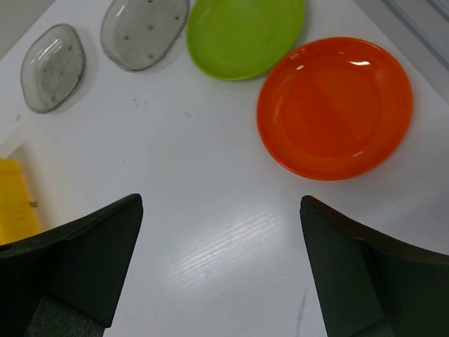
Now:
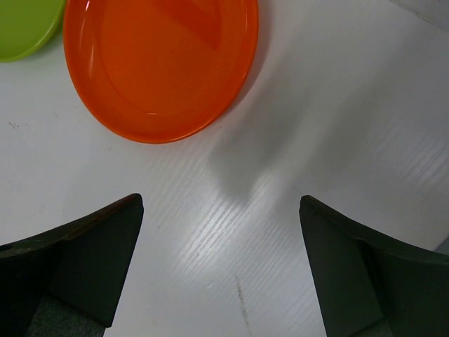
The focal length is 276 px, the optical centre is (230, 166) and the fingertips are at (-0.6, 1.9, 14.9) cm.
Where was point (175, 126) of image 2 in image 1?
[318, 169]
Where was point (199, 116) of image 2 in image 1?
[339, 170]
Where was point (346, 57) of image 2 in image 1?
out of view
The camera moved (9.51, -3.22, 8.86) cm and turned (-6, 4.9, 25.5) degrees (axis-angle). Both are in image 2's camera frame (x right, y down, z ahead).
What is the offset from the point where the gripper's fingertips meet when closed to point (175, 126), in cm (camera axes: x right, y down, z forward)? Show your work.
Match in image 1: (318, 169)
Lens distortion: small
With the camera's turn undone = (318, 169) rotated by (6, -4.9, -25.5) degrees = (281, 108)
Disparity in x = 281 − 175 = 106 px
Pixels from centre = 281 − 230 = 51 px
Depth = (focal length × move right − pixels from centre × move ahead) ÷ disparity = (276 × 9.51 − 51 × 8.86) ÷ 106 = (2624.76 − 451.86) ÷ 106 = 2172.9 ÷ 106 = 20.5 cm
Right of the camera = (x − centre x) × depth ÷ focal length = (175 − 230) × 20.5 ÷ 276 = -4.1 cm
Down from the camera = (y − centre y) × depth ÷ focal length = (126 − 166) × 20.5 ÷ 276 = -3.0 cm
Offset = (right, down, depth) − fingertips = (-4.1, -3.0, 20.5) − (-0.6, 1.9, 14.9) = (-3.5, -4.9, 5.6) cm
Would closing now pinch that exact spot? no
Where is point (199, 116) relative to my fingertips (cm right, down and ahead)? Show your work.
Match in image 1: (339, 170)
Lens distortion: small
With the camera's turn undone = (339, 170) rotated by (6, -4.9, -25.5) degrees = (299, 101)
Disparity in x = 299 − 199 = 100 px
Pixels from centre = 299 − 230 = 69 px
Depth = (focal length × move right − pixels from centre × move ahead) ÷ disparity = (276 × 9.51 − 69 × 8.86) ÷ 100 = (2624.76 − 611.34) ÷ 100 = 2013.42 ÷ 100 = 20.1 cm
Right of the camera = (x − centre x) × depth ÷ focal length = (199 − 230) × 20.1 ÷ 276 = -2.3 cm
Down from the camera = (y − centre y) × depth ÷ focal length = (116 − 166) × 20.1 ÷ 276 = -3.6 cm
Offset = (right, down, depth) − fingertips = (-2.3, -3.6, 20.1) − (-0.6, 1.9, 14.9) = (-1.7, -5.5, 5.2) cm
Would closing now pinch that exact spot? no
